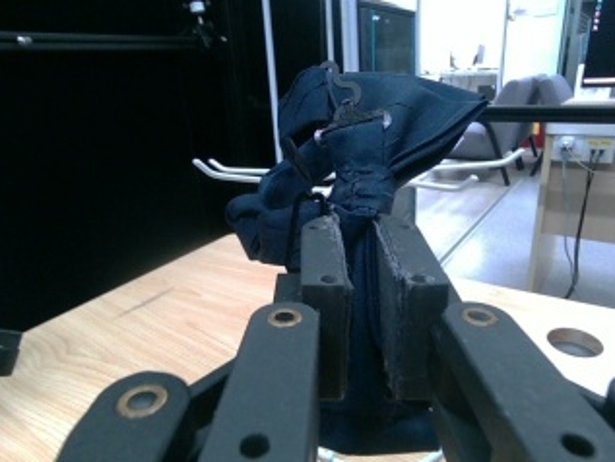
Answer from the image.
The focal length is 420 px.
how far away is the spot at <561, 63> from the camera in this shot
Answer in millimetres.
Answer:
3759 mm
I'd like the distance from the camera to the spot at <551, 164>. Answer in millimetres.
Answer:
1337 mm
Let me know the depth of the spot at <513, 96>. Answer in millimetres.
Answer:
3236 mm
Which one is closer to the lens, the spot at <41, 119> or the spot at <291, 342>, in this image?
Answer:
the spot at <291, 342>
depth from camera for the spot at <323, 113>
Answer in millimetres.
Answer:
131 mm
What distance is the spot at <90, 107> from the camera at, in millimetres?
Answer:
1191 mm
